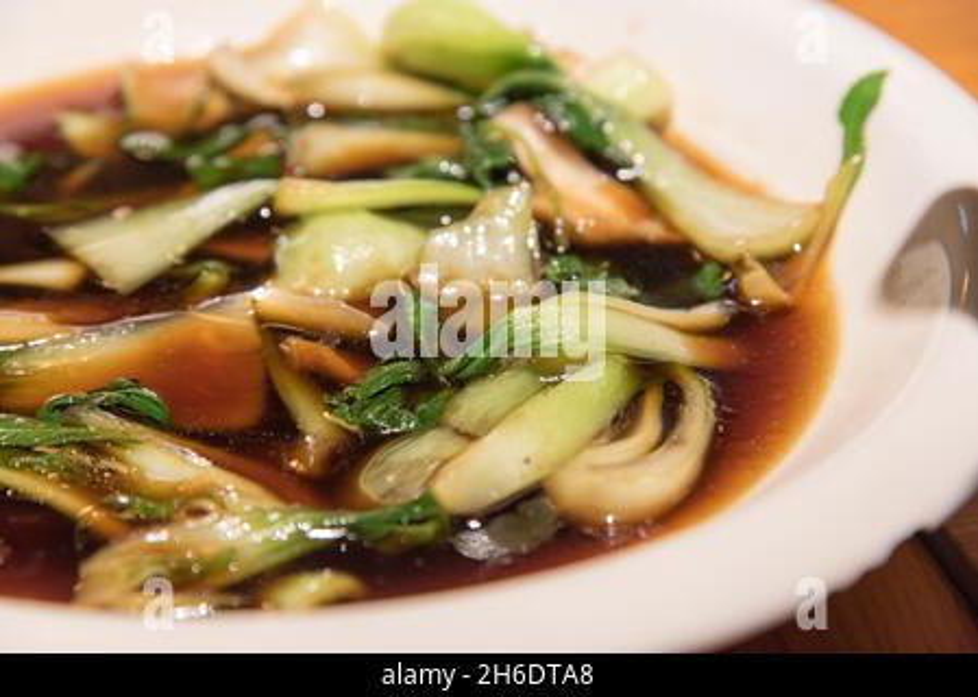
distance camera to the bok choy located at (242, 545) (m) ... 0.404
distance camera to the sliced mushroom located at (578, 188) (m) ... 0.540
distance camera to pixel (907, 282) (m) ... 0.472
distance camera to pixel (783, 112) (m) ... 0.563
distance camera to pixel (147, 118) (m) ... 0.613
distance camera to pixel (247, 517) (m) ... 0.409
